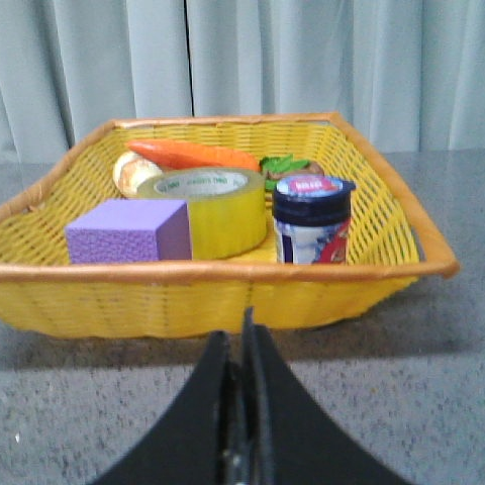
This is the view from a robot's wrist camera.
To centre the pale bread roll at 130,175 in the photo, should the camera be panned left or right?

Left.

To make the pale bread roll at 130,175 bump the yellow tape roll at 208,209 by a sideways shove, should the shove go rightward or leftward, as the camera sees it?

Rightward.

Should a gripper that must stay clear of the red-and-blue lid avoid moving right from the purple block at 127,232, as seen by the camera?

Yes.

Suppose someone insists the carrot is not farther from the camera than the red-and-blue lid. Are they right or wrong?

Wrong.

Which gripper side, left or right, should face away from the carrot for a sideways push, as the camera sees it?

Right.

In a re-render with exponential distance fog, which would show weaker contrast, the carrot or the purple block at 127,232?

The carrot.

